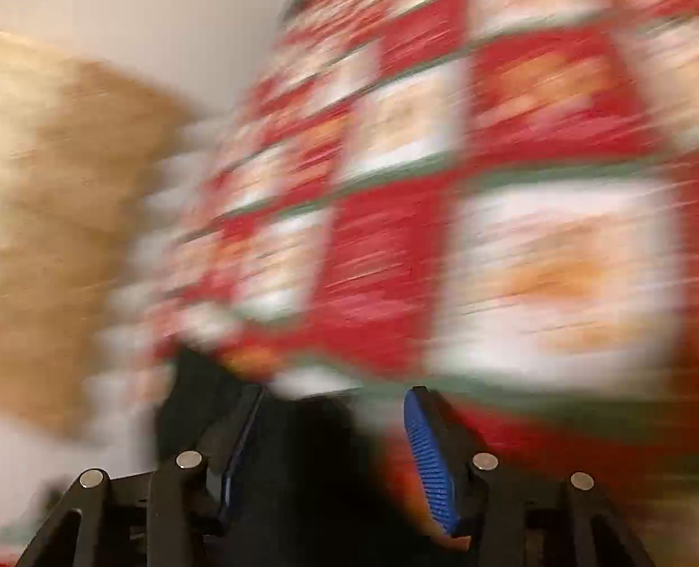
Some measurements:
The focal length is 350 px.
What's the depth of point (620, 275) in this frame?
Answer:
8.2 cm
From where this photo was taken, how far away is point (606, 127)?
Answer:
9.6 cm
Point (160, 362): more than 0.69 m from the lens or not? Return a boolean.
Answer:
false
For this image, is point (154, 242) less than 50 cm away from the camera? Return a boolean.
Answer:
false
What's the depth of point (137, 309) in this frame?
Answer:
120.5 cm
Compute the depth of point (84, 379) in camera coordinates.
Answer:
103.3 cm
